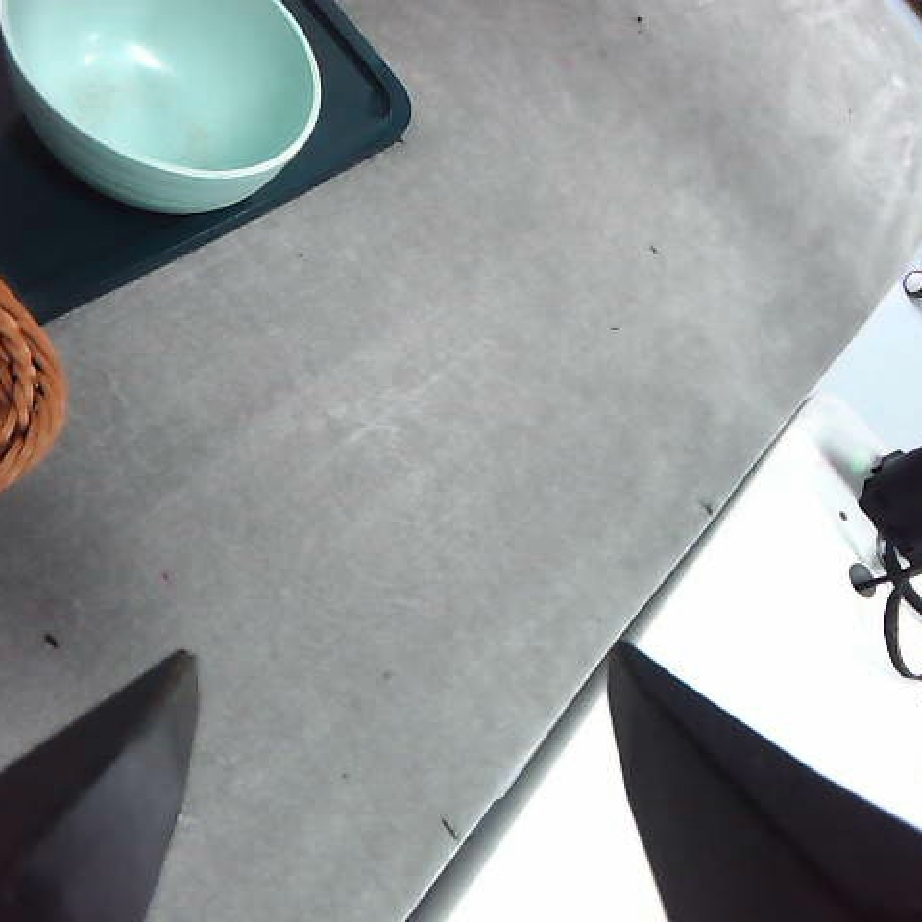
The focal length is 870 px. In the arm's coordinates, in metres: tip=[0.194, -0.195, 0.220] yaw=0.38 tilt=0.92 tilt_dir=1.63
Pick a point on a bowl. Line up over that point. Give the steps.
Bowl: at (162, 95)
Spot straight below the gripper: (169, 826)
Error right in the picture ≈ -0.047 m
Error up in the picture ≈ 0.299 m
Picture right, in the arm's axes = (cos(yaw), sin(yaw)) = (cos(0.38), sin(0.38)) = (0.929, 0.371)
Picture up, in the arm's axes = (-sin(yaw), cos(yaw)) = (-0.371, 0.929)
Move = error right · picture right + error up · picture up = -0.047 · (0.929, 0.371) + 0.299 · (-0.371, 0.929) = (-0.155, 0.260) m
Goal = tip + move = (0.194, -0.195) + (-0.155, 0.260) = (0.039, 0.065) m
Length of the move = √((-0.155)² + 0.260²) = 0.303 m
Lined up before moving (within 0.02 m)? 0.303 ≥ 0.02, so no
